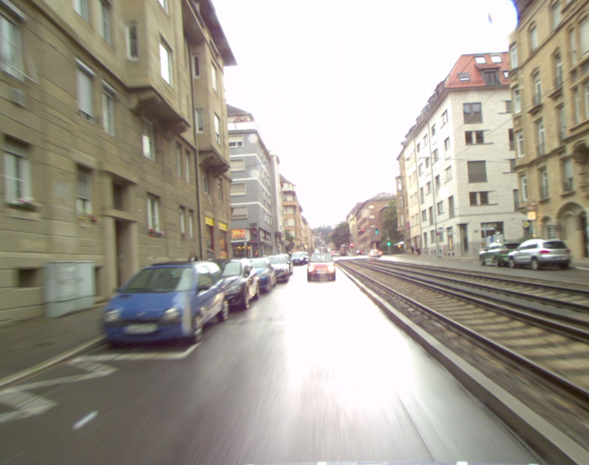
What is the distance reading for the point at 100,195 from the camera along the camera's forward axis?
13.4 m

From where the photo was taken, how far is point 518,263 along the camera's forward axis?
2335 centimetres

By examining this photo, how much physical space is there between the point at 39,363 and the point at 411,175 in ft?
230

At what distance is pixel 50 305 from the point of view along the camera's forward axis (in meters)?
10.3

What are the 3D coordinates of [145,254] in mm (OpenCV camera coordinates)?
(-5578, 865, 16257)

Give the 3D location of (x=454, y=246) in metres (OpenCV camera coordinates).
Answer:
(19.90, 1.84, 49.48)

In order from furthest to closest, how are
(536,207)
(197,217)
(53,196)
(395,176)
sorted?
(395,176)
(536,207)
(197,217)
(53,196)

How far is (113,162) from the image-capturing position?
14.5m

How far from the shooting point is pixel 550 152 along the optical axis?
27.9 m

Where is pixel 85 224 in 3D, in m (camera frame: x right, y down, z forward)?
(-5.91, -0.18, 12.42)

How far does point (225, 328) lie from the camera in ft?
31.0

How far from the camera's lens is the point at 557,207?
27.2 metres

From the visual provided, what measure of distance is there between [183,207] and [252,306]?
32.6 ft

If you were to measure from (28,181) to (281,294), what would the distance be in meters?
9.09

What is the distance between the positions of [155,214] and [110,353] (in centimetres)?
1187

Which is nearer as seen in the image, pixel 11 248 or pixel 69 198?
pixel 11 248

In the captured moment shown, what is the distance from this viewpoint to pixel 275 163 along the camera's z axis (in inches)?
2442

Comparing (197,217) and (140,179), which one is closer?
(140,179)

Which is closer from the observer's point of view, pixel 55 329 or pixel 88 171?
pixel 55 329

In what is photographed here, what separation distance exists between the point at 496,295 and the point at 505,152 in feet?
133

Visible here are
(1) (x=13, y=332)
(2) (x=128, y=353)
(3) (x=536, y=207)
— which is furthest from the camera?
(3) (x=536, y=207)

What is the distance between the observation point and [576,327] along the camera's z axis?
695cm

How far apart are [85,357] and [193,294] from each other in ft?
6.53
